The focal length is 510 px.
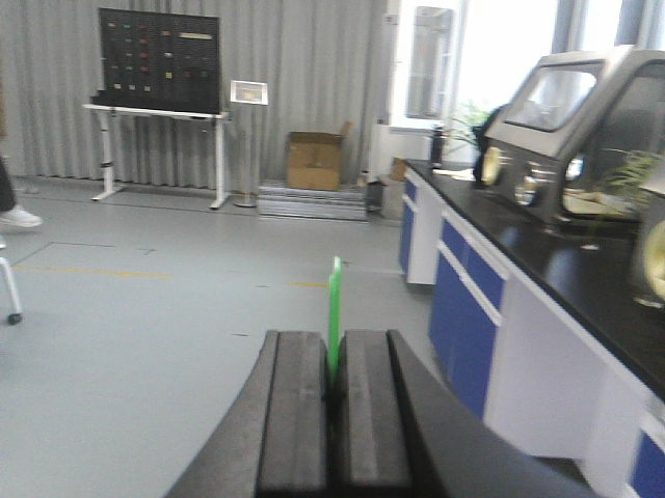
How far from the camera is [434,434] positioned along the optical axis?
7.6cm

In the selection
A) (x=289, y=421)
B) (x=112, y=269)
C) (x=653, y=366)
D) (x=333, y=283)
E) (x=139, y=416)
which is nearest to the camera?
(x=289, y=421)

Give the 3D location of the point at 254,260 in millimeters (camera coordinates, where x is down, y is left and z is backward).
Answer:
(184, 449, -3130)

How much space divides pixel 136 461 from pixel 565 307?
4.232 feet

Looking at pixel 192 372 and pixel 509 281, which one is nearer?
pixel 509 281

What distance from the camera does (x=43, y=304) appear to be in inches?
93.18

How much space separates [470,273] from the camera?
5.709 feet

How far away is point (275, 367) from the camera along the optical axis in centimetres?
9.7

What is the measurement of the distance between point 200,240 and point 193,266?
482 mm

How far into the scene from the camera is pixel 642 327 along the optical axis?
962 mm

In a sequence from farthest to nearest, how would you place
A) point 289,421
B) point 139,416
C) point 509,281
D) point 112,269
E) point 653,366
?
point 112,269
point 139,416
point 509,281
point 653,366
point 289,421

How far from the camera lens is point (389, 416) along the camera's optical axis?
87 mm

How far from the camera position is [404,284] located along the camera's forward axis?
2.965 meters

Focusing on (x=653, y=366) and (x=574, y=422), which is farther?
(x=574, y=422)

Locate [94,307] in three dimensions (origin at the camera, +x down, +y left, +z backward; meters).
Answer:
(0.334, 1.010, -2.249)

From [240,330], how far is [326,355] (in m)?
2.265

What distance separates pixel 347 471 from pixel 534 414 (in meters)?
1.724

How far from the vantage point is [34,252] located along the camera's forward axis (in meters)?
2.968

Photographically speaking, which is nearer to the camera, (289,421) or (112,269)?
(289,421)

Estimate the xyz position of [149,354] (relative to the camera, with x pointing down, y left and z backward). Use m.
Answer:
(0.479, 0.689, -2.003)

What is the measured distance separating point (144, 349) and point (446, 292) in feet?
3.912

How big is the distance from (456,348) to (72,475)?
4.212 ft

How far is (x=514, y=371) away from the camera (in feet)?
4.945
